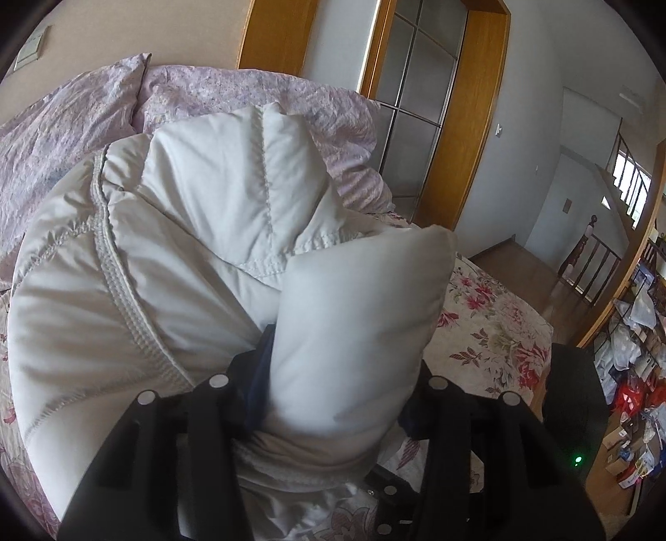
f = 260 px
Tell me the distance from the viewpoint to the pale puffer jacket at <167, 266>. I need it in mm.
118 millimeters
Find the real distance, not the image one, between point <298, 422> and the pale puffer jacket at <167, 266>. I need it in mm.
105 millimeters
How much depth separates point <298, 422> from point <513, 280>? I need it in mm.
2193 millimeters
